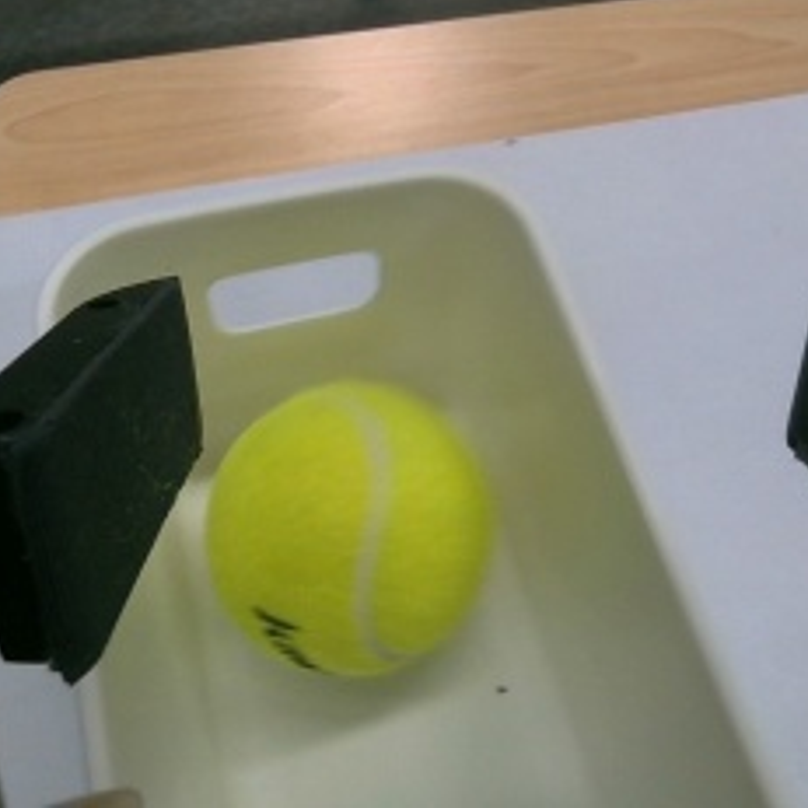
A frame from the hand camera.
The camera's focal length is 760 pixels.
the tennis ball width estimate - 6.2 centimeters
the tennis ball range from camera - 15.4 centimeters
